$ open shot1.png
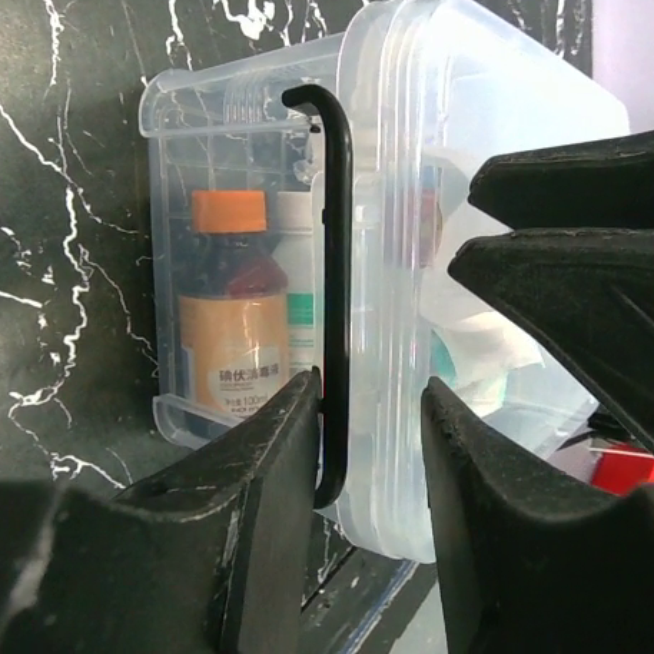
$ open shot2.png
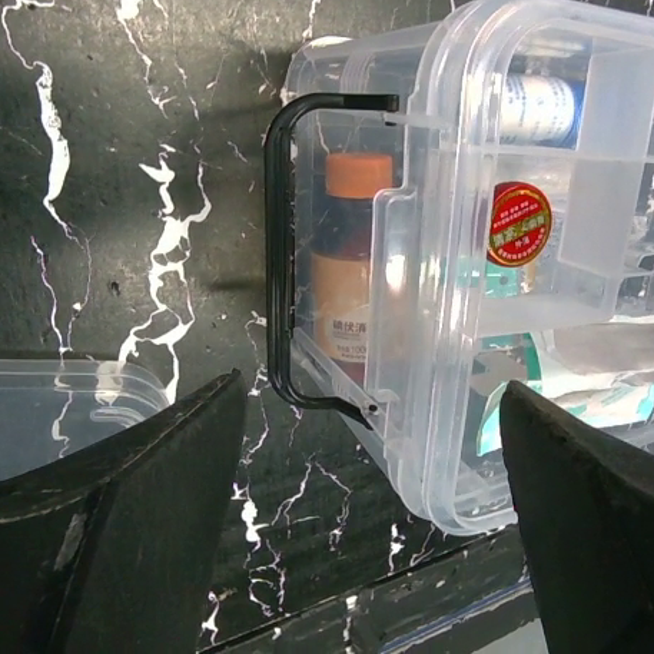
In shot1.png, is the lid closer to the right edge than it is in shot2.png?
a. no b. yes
a

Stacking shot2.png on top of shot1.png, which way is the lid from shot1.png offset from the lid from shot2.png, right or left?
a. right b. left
b

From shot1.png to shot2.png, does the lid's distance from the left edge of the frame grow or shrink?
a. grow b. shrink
a

